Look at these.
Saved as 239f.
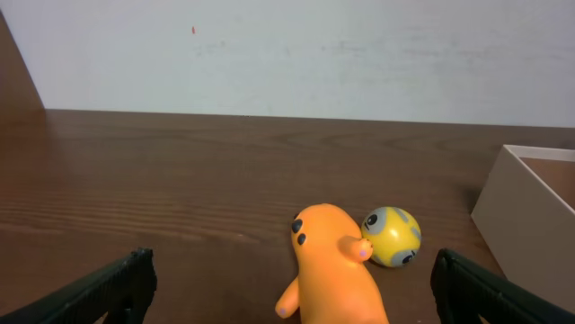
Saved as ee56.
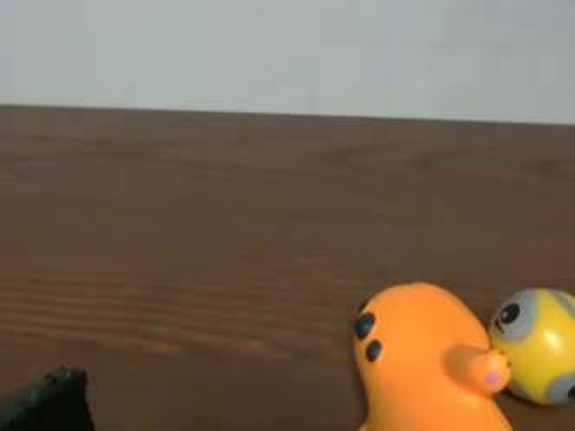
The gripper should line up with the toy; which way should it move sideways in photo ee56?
Right.
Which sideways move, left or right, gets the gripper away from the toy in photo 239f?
Left.
